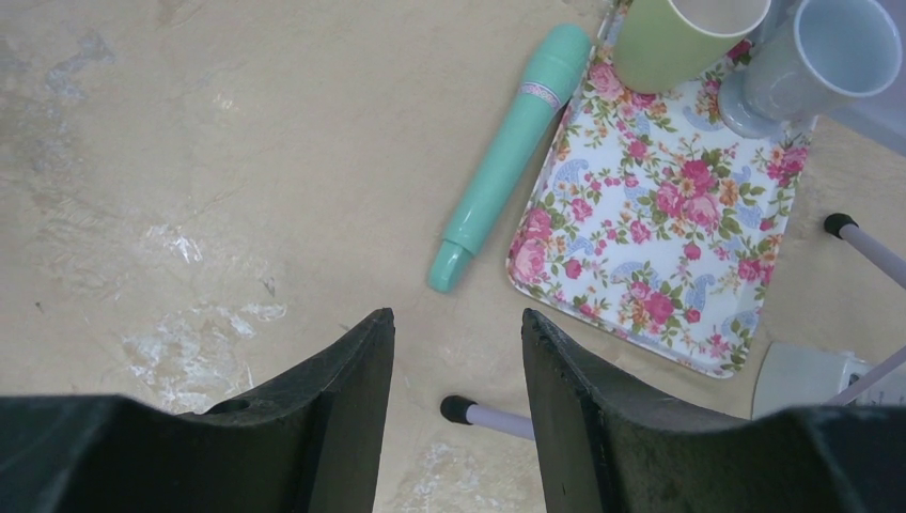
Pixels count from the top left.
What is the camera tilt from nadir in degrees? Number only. 10
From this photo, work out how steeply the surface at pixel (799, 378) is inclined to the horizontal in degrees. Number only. 83
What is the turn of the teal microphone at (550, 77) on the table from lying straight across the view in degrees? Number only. 64
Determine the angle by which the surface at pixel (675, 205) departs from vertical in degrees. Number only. 89
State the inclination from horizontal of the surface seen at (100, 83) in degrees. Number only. 0
